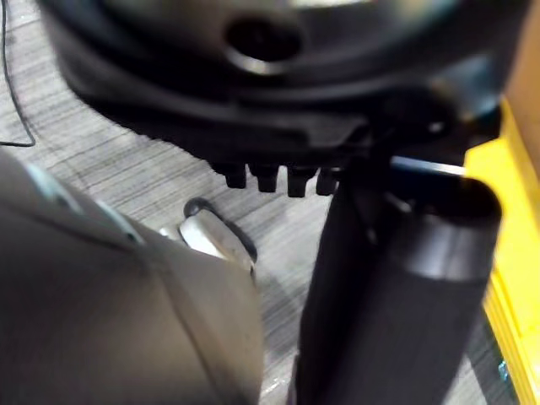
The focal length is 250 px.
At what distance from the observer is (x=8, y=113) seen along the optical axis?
1.528 feet

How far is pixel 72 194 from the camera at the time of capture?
6.4 centimetres

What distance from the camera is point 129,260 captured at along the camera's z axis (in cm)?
6.6

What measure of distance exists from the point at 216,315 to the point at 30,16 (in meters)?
0.726

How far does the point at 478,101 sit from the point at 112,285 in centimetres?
8.4

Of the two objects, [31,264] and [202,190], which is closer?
[31,264]

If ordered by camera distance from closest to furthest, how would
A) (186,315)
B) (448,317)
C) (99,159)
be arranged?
(448,317) → (186,315) → (99,159)

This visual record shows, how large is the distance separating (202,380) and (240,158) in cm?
5.4

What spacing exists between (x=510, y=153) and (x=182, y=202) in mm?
635

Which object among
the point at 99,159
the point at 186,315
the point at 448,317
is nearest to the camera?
the point at 448,317

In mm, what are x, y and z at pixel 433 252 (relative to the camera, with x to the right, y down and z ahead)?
(22, 5, 36)

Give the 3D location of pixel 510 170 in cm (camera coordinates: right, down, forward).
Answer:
(41.3, -8.4, 45.5)

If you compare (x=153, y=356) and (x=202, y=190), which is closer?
(x=153, y=356)

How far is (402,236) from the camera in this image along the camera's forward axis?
0.038m

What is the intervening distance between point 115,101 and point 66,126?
60.7cm

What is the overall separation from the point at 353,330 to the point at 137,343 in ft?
0.129

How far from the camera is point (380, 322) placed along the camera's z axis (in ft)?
0.131

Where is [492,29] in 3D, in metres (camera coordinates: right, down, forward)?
(0.029, -0.026, 0.034)

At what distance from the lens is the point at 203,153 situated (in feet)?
0.218

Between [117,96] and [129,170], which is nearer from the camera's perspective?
[117,96]

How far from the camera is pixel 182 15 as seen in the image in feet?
0.121

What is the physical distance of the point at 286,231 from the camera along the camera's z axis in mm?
594

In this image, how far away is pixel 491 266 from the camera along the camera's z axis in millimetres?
38
